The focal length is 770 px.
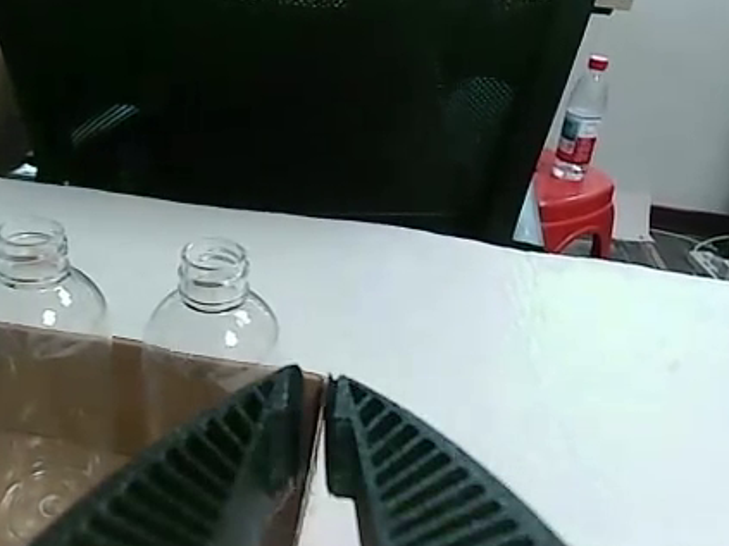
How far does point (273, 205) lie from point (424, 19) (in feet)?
0.740

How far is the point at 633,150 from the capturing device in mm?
2195

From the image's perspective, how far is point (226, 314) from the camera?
0.214m

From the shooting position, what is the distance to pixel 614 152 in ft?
7.228

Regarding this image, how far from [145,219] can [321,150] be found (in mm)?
223

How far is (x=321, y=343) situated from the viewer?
37.4 cm

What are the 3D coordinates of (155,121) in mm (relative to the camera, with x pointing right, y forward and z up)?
(-174, 646, 127)

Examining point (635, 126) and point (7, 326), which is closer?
point (7, 326)

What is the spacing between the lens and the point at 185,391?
21.8 centimetres

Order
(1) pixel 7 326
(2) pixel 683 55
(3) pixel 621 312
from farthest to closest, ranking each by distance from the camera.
(2) pixel 683 55 → (3) pixel 621 312 → (1) pixel 7 326

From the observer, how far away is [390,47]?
56.2 centimetres

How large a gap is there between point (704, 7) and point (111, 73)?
178.6 centimetres

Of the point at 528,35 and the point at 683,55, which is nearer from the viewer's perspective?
the point at 528,35

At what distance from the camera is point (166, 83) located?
616 mm

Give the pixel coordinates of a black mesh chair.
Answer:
[297,45]

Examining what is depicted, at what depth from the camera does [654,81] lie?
208.1 cm

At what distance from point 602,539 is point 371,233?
0.769 ft

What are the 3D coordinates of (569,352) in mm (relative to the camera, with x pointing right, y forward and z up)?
(103, 394, -40)

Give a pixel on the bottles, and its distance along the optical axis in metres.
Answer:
(33, 305), 0.214 metres
